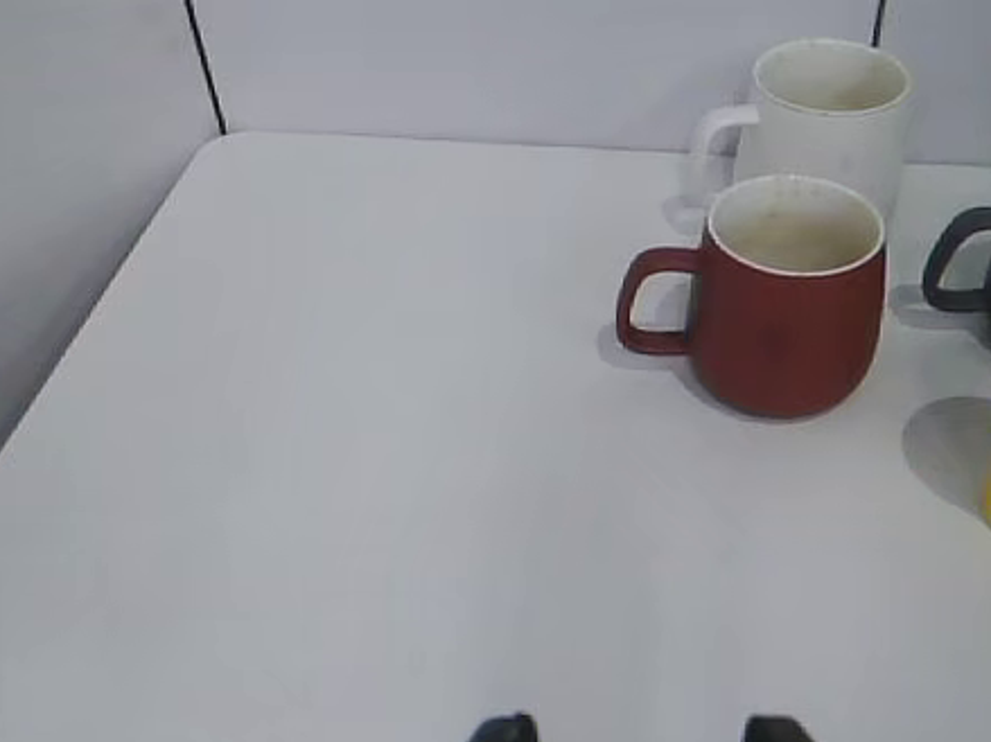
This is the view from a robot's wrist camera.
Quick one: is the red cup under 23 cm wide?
Yes

